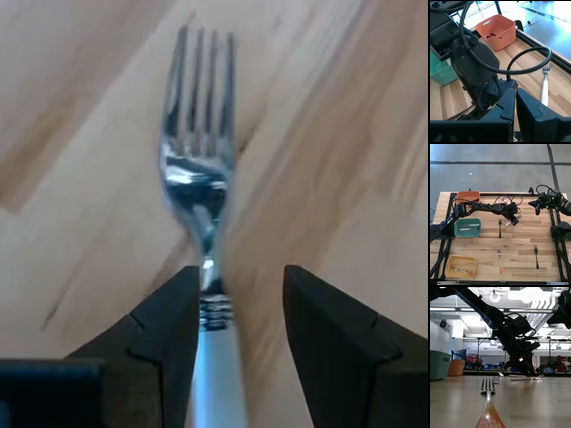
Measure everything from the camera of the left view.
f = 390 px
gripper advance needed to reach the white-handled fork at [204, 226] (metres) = 0.011
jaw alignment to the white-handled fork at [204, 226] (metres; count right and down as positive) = -0.012, -0.013
